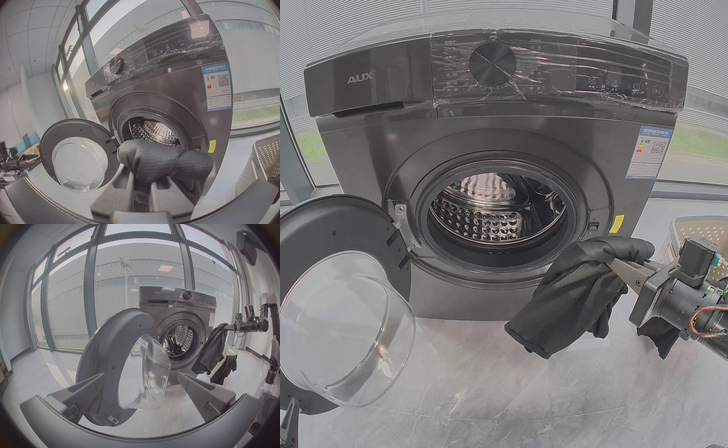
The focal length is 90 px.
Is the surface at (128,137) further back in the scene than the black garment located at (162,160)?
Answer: Yes
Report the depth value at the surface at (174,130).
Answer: The depth is 0.256 m.
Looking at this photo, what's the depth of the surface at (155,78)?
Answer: Approximately 0.216 m.
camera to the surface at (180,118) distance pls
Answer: It's roughly 0.235 m from the lens.
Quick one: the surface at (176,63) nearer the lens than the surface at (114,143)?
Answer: Yes
